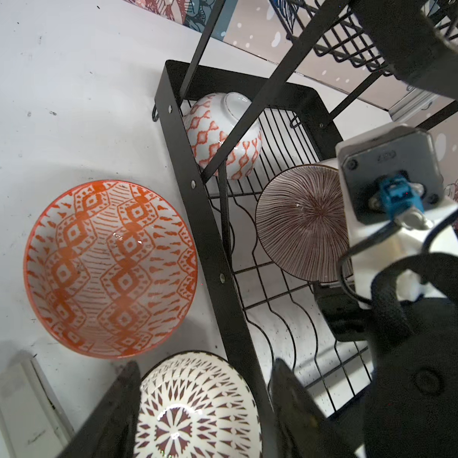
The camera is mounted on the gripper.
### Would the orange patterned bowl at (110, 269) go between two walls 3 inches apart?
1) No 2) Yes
1)

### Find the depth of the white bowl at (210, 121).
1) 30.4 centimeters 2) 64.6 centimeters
1)

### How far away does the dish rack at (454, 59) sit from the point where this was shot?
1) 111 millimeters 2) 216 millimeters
1)

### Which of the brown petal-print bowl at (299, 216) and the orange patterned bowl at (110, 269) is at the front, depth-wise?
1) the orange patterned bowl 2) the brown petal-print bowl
1)

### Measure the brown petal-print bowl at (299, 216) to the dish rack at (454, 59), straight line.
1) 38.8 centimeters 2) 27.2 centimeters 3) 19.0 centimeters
3)

